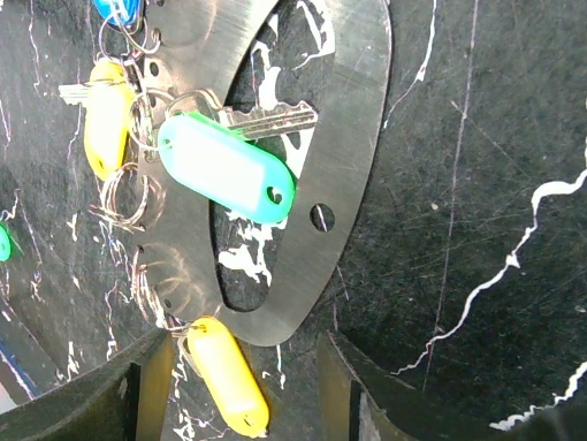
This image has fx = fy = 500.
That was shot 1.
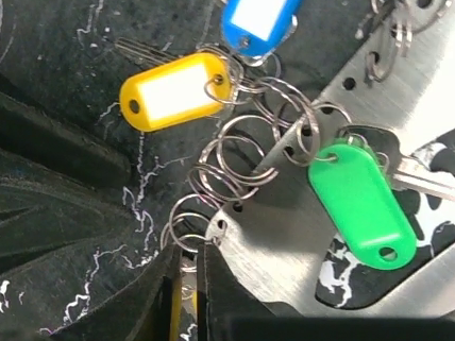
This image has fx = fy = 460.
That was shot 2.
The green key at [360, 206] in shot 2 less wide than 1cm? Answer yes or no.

No

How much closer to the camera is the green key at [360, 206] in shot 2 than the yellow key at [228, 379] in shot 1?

3.7cm

